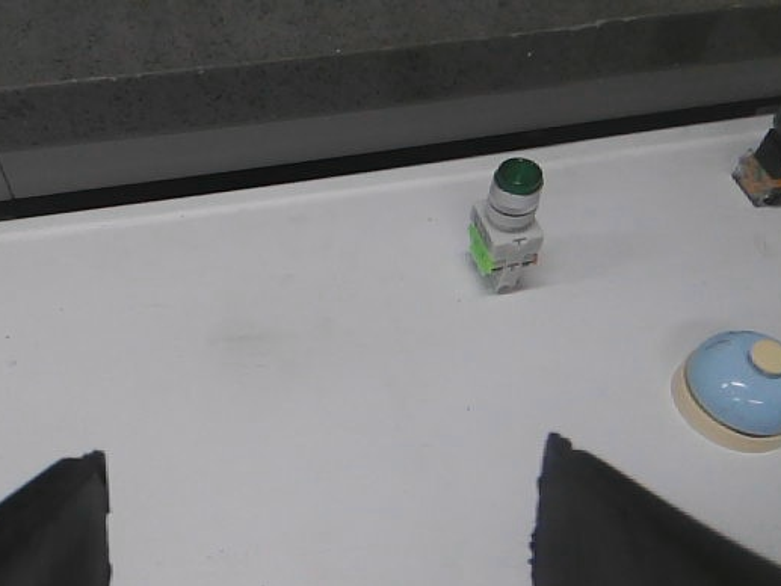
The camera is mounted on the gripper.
Question: Tell me the distance from the camera to the green-capped pushbutton at column 518, row 177. (in cm) Round it.
Answer: 39 centimetres

Question: I'm wondering whether the green-capped pushbutton at column 518, row 177 is less wide than 6 centimetres.
Answer: yep

